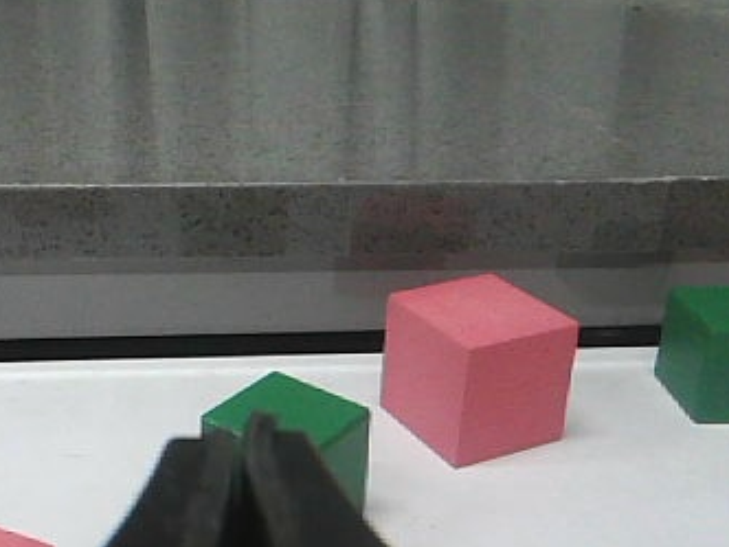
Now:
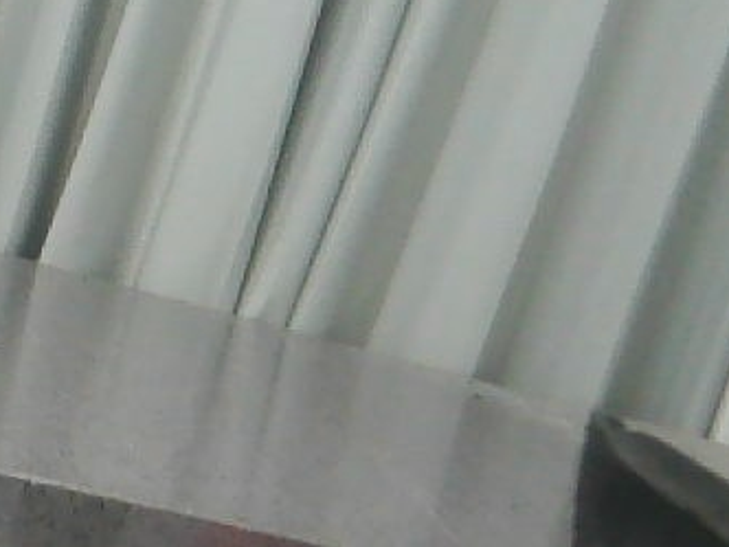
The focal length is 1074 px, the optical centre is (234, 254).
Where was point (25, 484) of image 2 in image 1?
[172, 192]
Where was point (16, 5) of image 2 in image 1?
out of view
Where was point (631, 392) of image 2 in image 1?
out of view
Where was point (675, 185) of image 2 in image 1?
out of view
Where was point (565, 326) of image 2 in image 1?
out of view
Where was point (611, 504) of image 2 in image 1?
on the gripper
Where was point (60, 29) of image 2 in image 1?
out of view
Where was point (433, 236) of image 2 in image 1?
out of view
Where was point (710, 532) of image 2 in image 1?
on the gripper
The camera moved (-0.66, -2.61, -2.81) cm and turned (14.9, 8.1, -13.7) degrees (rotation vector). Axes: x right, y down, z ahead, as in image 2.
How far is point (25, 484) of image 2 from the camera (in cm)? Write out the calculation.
In image 1: (172, 192)
Lens distortion: small
Corrected for the turn = (172, 192) rotated by (-14.9, -8.1, 13.7) degrees = (-1, 441)
Parallax in y = 441 - 484 = -43 px
Pixels from centre = 441 - 254 = 187 px
Depth = (focal length * move down - pixels from centre * move ahead) / parallax = (1074 * (-2.61) - 187 * (-2.81)) / (-43) = (-2803.14 - (-525.47)) / (-43) = -2277.67 / (-43) = 53.0 cm
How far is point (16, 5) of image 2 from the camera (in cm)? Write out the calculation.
In image 1: out of view, so can't triangulate
Estimated depth ≈ 115.7 cm
